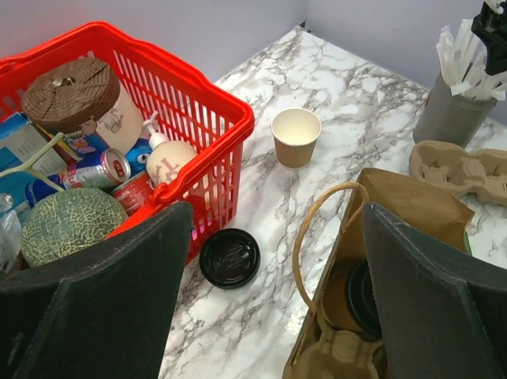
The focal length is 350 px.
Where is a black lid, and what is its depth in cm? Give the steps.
Pixel: (229, 257)
Edges: (208, 281), (252, 237)
Apparent size = sqrt((252 - 208)^2 + (281 - 237)^2) = 62 px
Physical size ≈ 9.0 cm
Depth = focal length * physical size / apparent size = 350 * 9.0 / 62 = 50.8 cm
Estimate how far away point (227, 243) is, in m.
0.548
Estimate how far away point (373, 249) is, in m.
0.132
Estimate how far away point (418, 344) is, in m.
0.086
